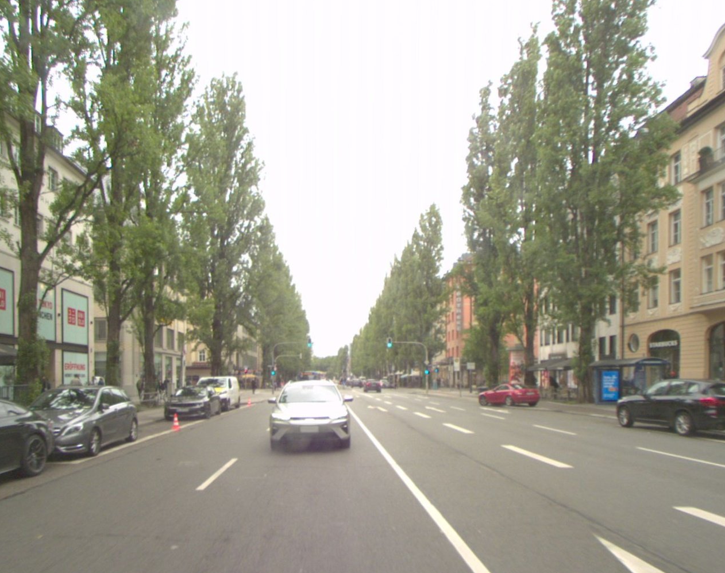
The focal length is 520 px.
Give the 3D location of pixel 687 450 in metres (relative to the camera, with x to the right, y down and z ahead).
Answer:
(7.38, 3.80, 12.05)

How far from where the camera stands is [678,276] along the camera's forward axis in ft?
125

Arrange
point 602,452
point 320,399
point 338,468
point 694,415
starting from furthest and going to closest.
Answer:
point 694,415
point 320,399
point 602,452
point 338,468

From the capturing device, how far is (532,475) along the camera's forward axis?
8.33 meters

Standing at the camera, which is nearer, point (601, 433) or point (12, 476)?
point (12, 476)

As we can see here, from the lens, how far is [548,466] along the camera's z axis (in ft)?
30.3

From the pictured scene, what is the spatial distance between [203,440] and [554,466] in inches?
368

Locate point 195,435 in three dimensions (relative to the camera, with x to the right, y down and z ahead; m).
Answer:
(-5.16, 4.51, 15.07)

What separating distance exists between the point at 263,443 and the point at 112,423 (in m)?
3.73

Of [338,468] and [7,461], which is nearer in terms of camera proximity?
[7,461]

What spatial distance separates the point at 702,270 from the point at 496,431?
25072 millimetres

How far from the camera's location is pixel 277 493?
715 centimetres

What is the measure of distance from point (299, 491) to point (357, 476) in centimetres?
124

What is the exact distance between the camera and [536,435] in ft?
48.5

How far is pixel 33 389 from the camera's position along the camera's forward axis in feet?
57.3

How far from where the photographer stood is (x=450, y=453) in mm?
10575

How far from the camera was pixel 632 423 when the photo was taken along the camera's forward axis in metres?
17.5

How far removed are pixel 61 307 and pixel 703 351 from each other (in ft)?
134

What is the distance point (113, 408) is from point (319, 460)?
18.1 ft

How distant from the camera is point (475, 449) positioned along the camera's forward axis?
451 inches

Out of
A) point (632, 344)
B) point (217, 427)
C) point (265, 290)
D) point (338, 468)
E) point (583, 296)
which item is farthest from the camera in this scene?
point (265, 290)

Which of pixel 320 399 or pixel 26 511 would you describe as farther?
pixel 320 399

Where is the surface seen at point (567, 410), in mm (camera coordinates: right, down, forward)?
(10263, 6383, 26707)
